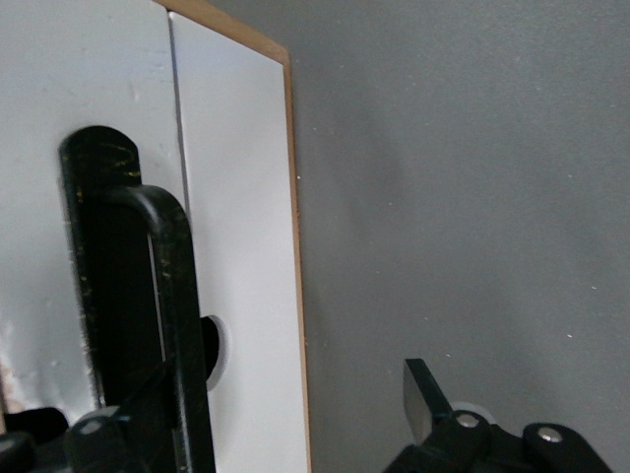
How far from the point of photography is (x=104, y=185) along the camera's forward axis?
0.451 ft

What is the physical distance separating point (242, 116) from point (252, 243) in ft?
0.242

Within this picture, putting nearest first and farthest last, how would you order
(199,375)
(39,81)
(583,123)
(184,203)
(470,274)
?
(39,81)
(199,375)
(184,203)
(583,123)
(470,274)

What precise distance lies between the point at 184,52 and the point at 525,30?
7.14 inches

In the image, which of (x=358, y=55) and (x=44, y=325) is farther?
(x=358, y=55)

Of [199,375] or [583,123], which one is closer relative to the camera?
[199,375]

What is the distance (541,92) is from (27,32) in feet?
0.768

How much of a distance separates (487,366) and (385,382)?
0.073m

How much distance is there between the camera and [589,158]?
0.207 meters

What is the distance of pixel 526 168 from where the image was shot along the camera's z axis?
0.220 metres

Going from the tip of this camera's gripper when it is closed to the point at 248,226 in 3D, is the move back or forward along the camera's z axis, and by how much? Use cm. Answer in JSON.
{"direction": "forward", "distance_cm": 6.2}

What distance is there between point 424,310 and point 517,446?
0.161 meters

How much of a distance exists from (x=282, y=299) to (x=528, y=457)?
0.189 m

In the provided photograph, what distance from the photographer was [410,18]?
23.1 centimetres

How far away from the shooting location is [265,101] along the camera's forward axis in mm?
240

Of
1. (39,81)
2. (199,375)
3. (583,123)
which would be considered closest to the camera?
(39,81)

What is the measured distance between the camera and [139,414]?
117 millimetres

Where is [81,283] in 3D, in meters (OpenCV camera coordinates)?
(-0.083, 0.015, 0.132)

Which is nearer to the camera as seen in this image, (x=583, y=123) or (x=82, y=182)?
(x=82, y=182)

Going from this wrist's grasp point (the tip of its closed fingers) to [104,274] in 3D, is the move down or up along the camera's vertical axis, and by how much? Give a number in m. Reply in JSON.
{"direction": "up", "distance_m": 0.050}

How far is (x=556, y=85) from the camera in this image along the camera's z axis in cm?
20.7

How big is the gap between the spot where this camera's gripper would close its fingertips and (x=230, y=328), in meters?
0.062

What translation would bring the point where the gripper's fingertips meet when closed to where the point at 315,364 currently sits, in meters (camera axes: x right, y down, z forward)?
(0.008, 0.036, 0.140)

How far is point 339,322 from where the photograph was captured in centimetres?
28.8

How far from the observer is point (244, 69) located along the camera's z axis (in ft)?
0.716

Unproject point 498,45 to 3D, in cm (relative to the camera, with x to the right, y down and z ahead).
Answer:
(10.3, -11.1, 21.5)

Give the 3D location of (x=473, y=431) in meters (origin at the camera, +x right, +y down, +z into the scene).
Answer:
(0.041, 0.050, 0.100)
